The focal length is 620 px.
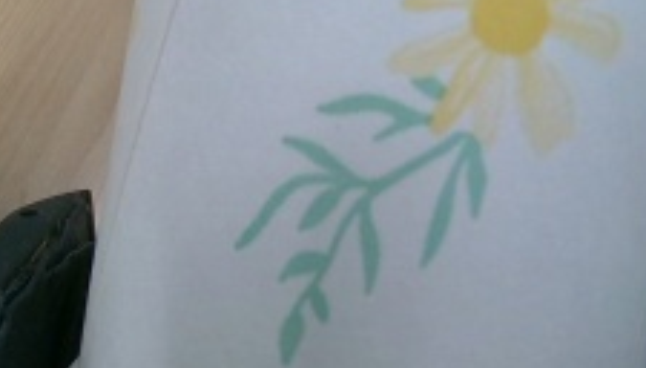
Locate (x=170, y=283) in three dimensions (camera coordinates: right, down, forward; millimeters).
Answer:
(-16, 10, 62)

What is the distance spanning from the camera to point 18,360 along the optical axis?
6.7cm

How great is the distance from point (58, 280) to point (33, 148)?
196 mm

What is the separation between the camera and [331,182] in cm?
5.9

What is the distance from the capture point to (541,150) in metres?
0.060

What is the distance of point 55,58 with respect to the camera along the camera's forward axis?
0.929 ft

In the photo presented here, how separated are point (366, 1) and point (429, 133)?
13 mm

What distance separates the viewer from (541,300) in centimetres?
6.1

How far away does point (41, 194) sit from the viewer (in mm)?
237

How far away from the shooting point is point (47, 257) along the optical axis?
7.5cm

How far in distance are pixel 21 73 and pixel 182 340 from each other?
9.98 inches

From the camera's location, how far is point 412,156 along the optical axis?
5.8 cm

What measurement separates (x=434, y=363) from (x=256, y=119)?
0.094ft

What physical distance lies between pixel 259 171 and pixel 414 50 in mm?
18

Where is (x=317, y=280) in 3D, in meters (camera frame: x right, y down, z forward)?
(-0.001, 0.009, 0.059)

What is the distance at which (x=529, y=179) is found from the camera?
0.060 meters

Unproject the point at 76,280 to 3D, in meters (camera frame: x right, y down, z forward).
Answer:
(-0.033, 0.013, 0.080)
